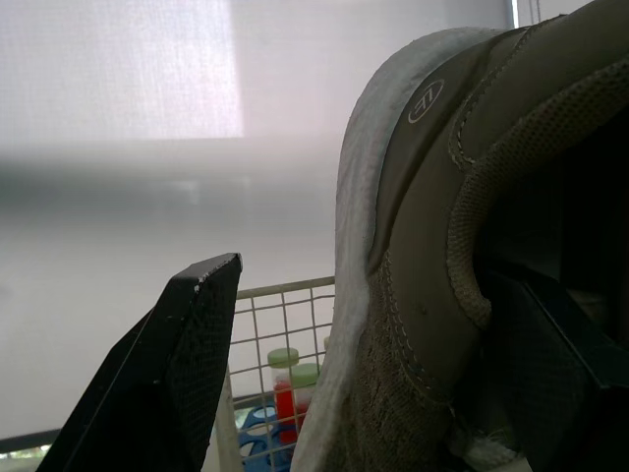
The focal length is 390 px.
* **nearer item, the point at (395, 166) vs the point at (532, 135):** the point at (532, 135)
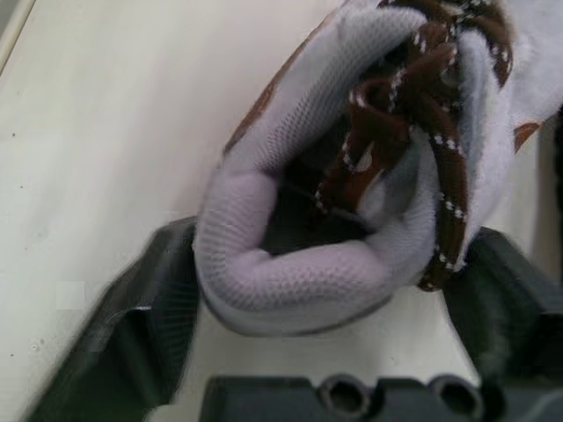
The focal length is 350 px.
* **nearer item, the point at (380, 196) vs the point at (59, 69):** the point at (380, 196)
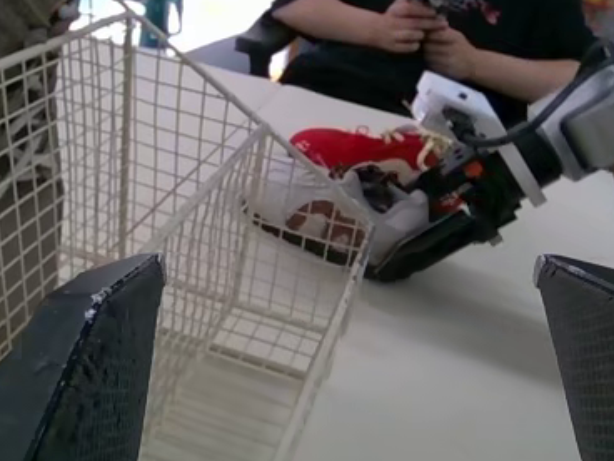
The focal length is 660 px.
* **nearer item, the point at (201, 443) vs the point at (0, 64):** the point at (0, 64)
